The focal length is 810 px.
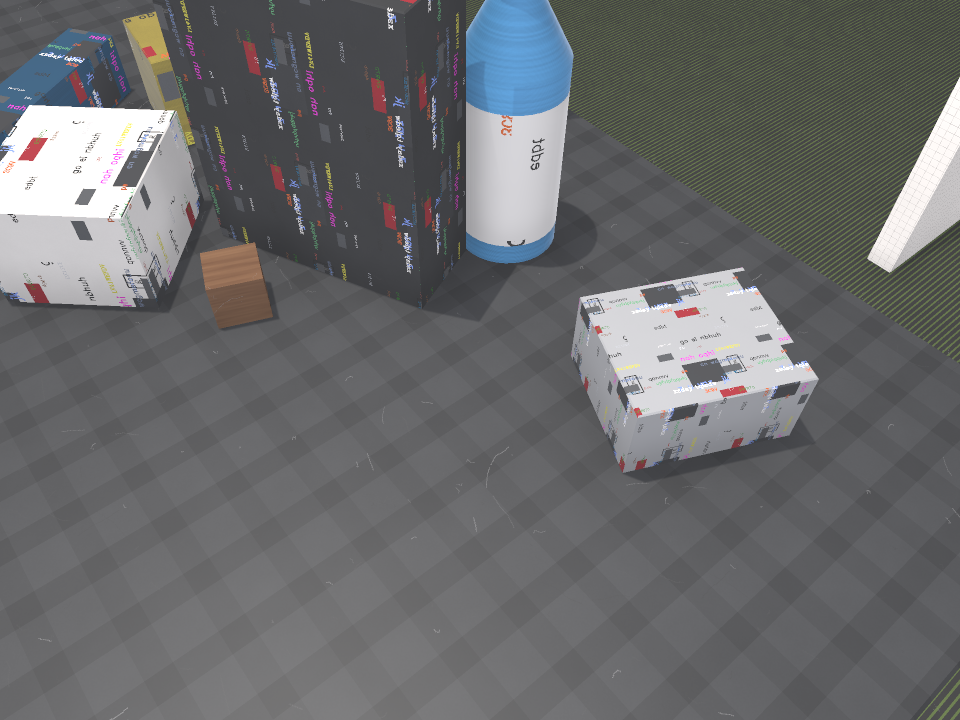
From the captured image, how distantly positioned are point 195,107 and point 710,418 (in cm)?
33.9

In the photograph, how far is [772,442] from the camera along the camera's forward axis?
450 millimetres

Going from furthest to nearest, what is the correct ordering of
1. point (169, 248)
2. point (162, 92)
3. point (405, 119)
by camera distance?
1. point (162, 92)
2. point (169, 248)
3. point (405, 119)

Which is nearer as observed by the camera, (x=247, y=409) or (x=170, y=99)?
(x=247, y=409)

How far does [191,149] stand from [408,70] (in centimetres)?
29.5

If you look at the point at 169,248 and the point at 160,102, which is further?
the point at 160,102

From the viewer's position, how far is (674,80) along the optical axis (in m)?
2.09

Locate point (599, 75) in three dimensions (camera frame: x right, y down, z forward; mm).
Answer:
(308, -732, 2096)

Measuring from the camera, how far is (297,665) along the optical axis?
36.7cm

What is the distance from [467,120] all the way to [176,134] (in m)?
0.20

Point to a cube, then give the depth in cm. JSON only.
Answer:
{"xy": [235, 285], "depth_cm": 47.7}

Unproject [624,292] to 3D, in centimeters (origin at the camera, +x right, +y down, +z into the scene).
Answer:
(8.0, -3.7, 45.1)

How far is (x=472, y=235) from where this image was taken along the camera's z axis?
20.97 inches

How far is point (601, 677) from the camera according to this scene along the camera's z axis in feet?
1.20

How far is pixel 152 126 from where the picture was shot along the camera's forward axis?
1.669 ft

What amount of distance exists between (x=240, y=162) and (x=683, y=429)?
0.989ft

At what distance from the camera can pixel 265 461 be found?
1.434ft

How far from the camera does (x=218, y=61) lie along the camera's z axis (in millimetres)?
438
